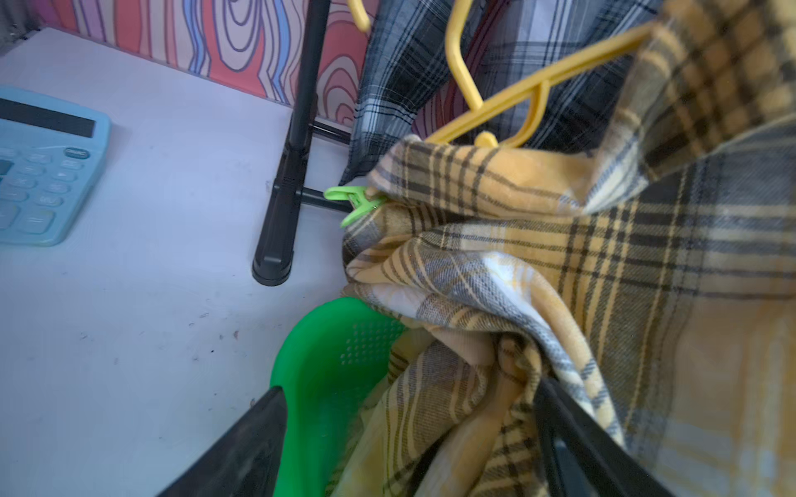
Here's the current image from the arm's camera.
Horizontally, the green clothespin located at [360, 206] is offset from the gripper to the left.
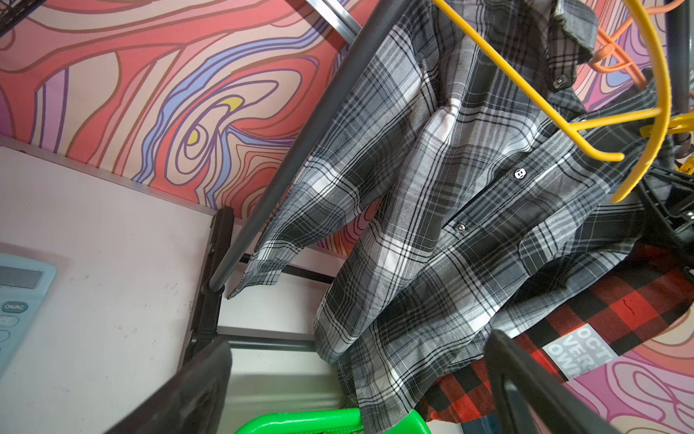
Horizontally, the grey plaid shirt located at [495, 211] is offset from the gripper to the right.
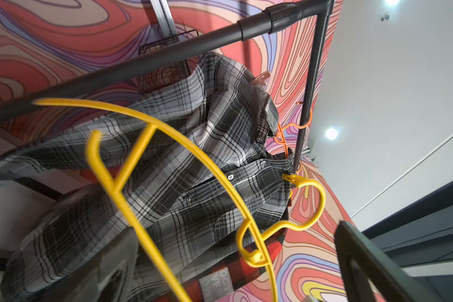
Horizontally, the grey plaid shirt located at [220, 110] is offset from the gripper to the left.
